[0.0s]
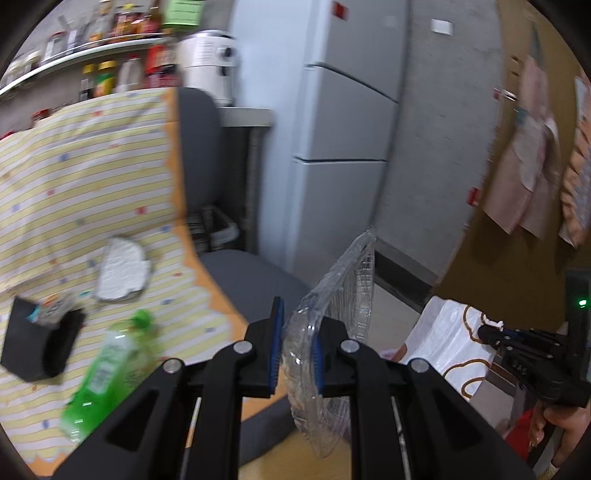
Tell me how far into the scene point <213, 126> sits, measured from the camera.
The camera is 15.5 inches from point <213, 126>.
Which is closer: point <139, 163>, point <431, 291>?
That would be point <139, 163>.
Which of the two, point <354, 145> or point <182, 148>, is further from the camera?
The more distant is point <354, 145>.
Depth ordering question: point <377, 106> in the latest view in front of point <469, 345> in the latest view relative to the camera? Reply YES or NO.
NO
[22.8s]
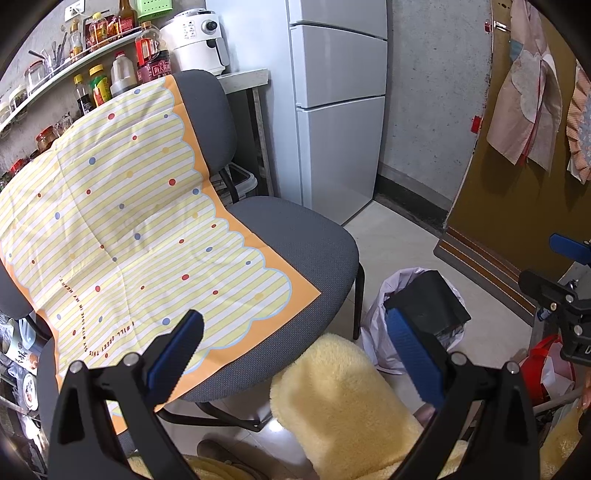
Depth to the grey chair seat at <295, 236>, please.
Close to 16.9 inches.
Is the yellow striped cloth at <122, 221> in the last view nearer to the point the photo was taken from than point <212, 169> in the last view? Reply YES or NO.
YES
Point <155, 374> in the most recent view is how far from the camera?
Somewhere near 2.4 inches.
